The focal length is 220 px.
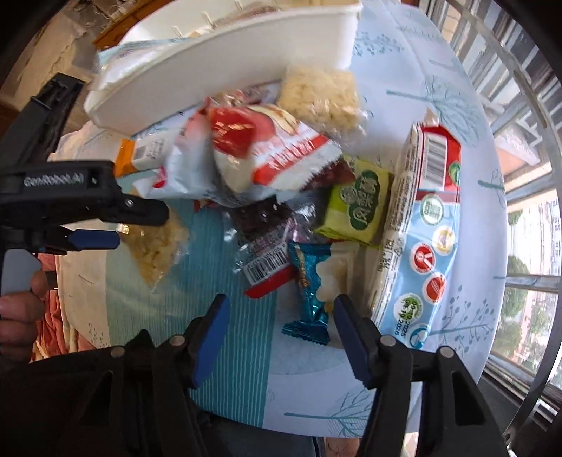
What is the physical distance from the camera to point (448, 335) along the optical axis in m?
0.135

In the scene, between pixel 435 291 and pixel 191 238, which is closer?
pixel 435 291

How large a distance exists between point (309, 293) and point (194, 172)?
0.338 ft

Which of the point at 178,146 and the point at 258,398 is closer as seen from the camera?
the point at 178,146

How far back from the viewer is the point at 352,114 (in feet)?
0.424

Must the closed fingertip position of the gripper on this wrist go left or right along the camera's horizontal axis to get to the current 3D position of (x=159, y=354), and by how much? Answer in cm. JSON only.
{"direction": "left", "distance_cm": 4.6}

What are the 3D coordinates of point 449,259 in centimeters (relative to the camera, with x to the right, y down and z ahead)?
(9.8, 1.0, 9.7)

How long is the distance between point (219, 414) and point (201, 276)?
0.157 metres

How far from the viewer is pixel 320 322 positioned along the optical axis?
0.458ft

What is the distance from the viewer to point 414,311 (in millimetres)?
97

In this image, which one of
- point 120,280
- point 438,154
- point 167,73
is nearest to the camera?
point 438,154

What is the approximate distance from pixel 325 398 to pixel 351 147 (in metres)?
0.220

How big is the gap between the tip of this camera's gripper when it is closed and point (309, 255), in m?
0.039

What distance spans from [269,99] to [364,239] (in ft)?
0.527

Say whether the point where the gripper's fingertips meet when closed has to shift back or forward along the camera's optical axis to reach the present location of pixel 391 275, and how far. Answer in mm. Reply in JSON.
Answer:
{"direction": "back", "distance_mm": 27}

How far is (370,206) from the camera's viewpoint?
14.0 centimetres

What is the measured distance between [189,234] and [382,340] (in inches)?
6.87

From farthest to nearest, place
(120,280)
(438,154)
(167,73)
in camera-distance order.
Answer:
(120,280) → (167,73) → (438,154)

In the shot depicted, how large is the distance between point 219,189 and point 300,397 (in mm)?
183

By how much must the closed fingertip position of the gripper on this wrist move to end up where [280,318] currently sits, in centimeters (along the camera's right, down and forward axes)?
(-0.2, 2.5, 3.7)

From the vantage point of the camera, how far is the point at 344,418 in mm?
147

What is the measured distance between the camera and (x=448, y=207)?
0.095 meters

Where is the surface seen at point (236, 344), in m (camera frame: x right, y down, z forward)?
(-0.040, 0.090, 0.172)

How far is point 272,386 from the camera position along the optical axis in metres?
0.163

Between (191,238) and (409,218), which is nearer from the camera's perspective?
(409,218)

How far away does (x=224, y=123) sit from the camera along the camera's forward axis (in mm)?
85

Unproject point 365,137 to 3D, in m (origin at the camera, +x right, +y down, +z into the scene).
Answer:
(0.072, -0.091, 0.161)
